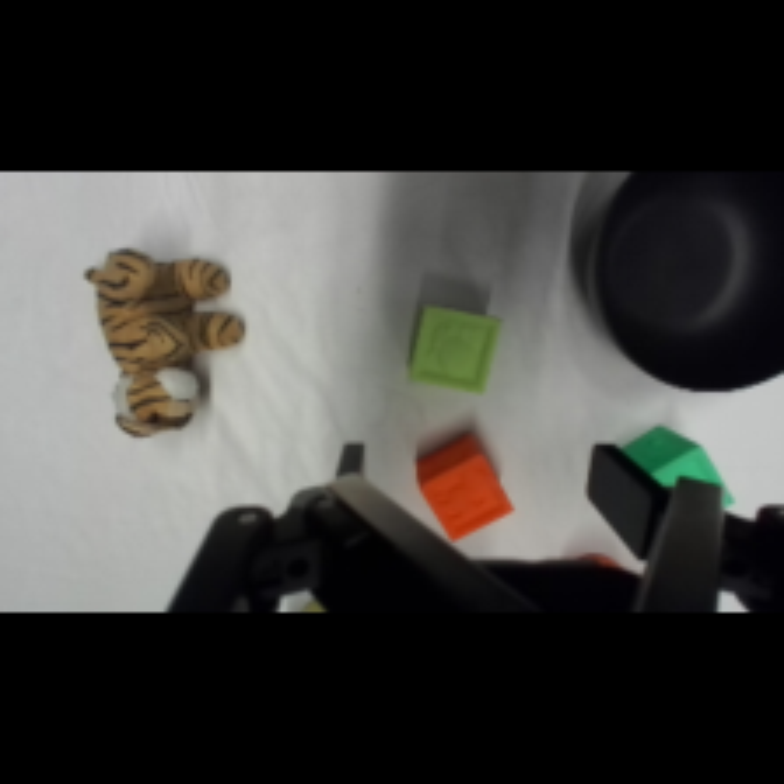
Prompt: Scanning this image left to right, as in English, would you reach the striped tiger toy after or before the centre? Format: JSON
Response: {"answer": "before"}

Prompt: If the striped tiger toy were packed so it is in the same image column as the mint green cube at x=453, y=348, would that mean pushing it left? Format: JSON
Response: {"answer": "no"}

